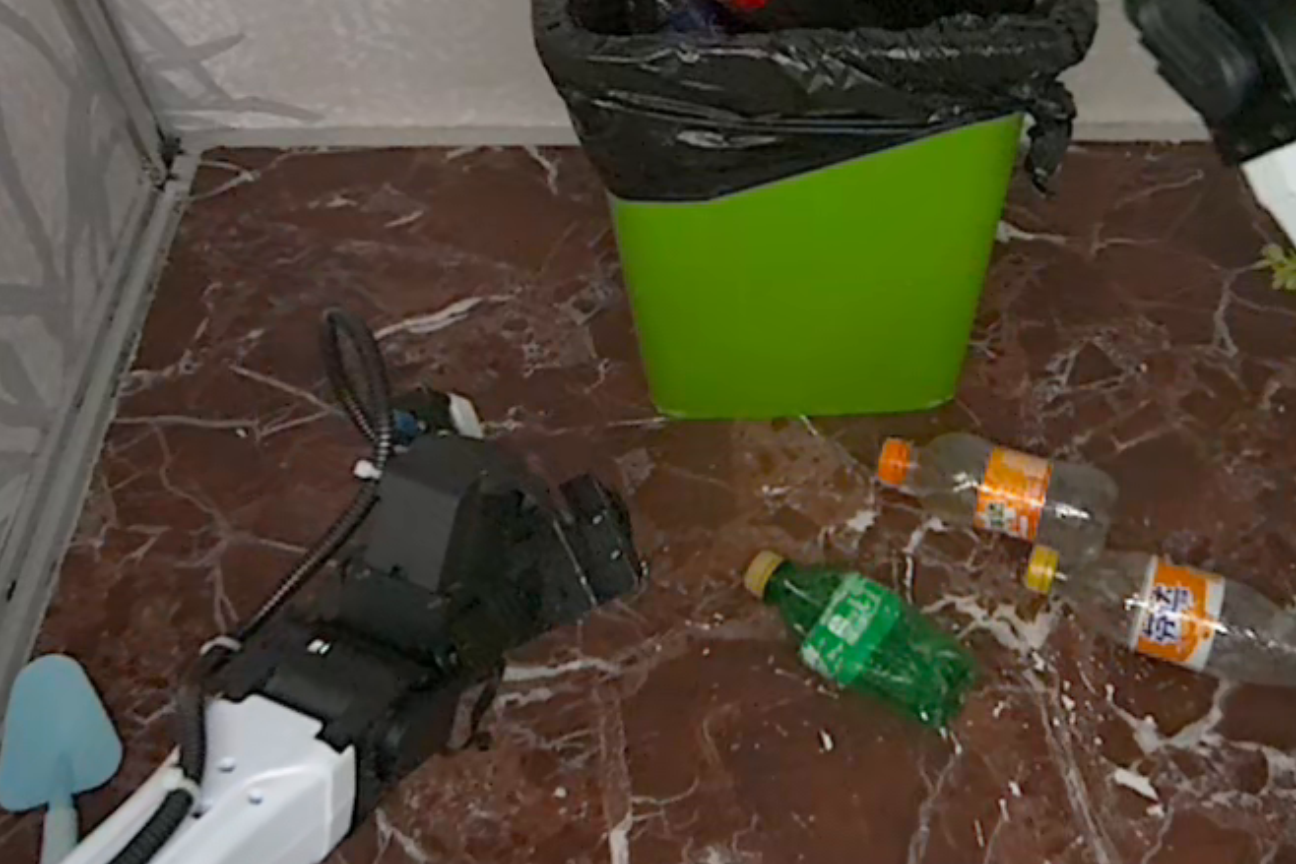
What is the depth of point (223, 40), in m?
1.205
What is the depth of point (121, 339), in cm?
113.5
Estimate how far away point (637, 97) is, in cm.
76.5
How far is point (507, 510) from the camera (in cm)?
66.8
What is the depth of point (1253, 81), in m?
0.526
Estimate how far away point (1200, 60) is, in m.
0.531
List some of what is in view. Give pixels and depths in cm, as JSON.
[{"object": "green plastic trash bin", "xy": [851, 286], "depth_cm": 95.7}]
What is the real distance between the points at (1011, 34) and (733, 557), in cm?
42.0
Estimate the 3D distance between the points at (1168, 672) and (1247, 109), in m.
0.498
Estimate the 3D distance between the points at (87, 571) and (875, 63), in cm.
65.5
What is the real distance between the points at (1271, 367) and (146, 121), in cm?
95.4
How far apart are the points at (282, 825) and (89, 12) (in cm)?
80.0
